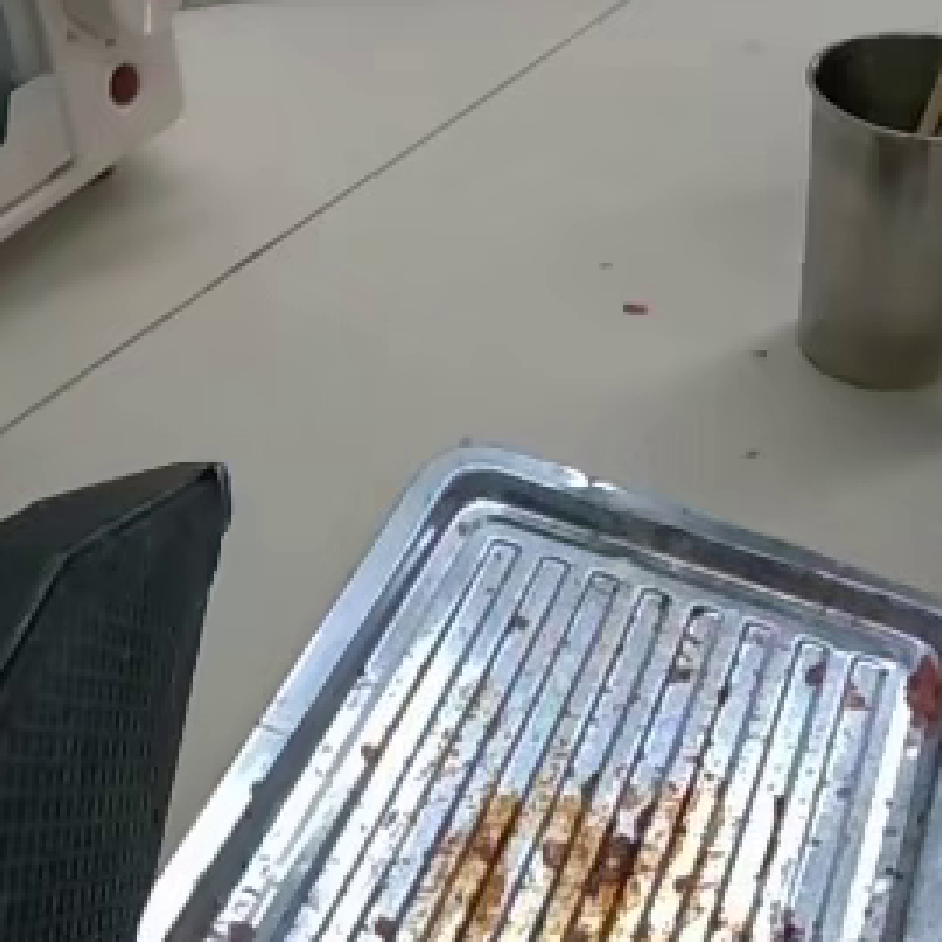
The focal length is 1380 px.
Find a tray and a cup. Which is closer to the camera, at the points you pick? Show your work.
Tray: at (565, 884), depth ≈ 25.7 cm
Cup: at (905, 204), depth ≈ 33.9 cm
Compare the depths: 25.7 < 33.9
Closer: tray
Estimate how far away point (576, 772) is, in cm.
27.5
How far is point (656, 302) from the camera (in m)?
0.408
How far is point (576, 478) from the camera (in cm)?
33.6
